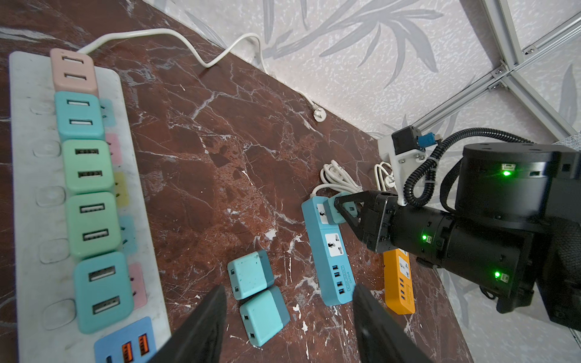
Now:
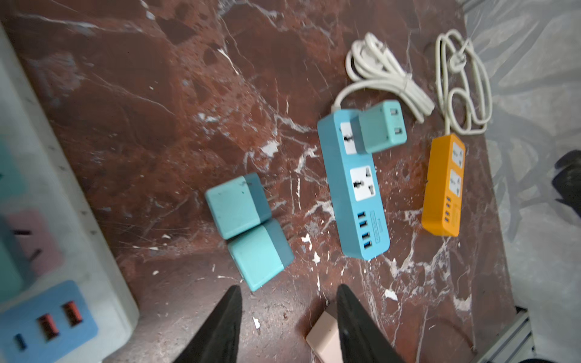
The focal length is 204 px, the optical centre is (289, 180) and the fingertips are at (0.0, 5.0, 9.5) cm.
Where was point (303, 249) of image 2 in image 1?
[294, 317]
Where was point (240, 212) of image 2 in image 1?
[254, 277]
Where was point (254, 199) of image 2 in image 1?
[263, 268]
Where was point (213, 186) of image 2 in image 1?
[233, 259]
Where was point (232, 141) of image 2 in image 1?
[246, 228]
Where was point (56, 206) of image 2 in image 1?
[150, 263]
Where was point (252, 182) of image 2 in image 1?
[262, 256]
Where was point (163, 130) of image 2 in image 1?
[205, 218]
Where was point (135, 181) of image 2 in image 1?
[183, 252]
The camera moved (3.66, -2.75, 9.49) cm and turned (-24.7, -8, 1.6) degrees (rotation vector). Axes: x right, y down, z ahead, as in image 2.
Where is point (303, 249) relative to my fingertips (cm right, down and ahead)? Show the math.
Match in image 1: (294, 317)
Lens distortion: small, but non-square pixels can throw off triangulation
Estimated depth ≈ 22.2 cm
Right of the camera ≈ 1.5 cm
Down from the camera ≈ 7.1 cm
From the fingertips = (right, down, depth) - fingertips = (1.5, 7.1, 22.2) - (0.0, 5.0, 9.5) = (1.5, 2.1, 12.7) cm
Between the fingers? no
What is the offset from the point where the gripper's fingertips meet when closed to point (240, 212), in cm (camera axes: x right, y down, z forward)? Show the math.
Match in image 1: (254, 277)
Lens distortion: small
With the camera's turn undone = (254, 277) rotated by (24.7, 8, -1.6) degrees = (286, 182)
Disparity in x = 286 - 240 = 46 px
Pixels from centre = 286 - 289 = -3 px
Depth = (focal length · move right - pixels from centre · move ahead) / disparity = (204 · 3.66 - (-3) · 9.49) / 46 = (746.64 - (-28.47)) / 46 = 775.11 / 46 = 16.9 cm
Right of the camera ≈ -4.1 cm
Down from the camera ≈ 2.5 cm
From the fingertips = (right, down, depth) - fingertips = (-4.1, 2.5, 16.9) - (0.0, 5.0, 9.5) = (-4.1, -2.5, 7.4) cm
Between the fingers? no
